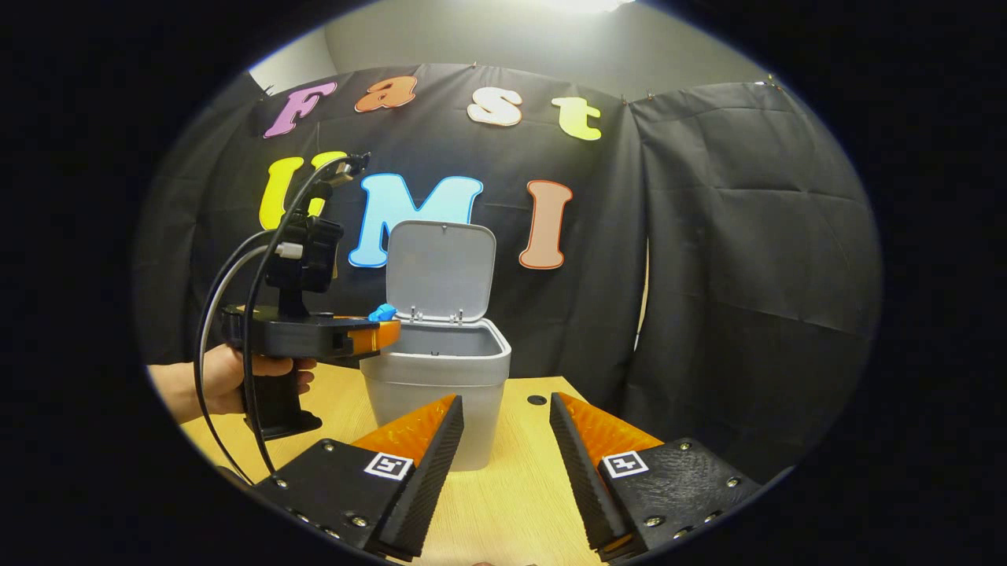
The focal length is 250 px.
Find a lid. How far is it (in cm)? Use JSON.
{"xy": [442, 252], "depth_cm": 42.6}
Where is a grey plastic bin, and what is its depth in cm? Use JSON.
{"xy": [438, 309], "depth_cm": 45.5}
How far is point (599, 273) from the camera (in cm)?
77.6
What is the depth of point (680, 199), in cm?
58.9
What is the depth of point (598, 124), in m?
0.697
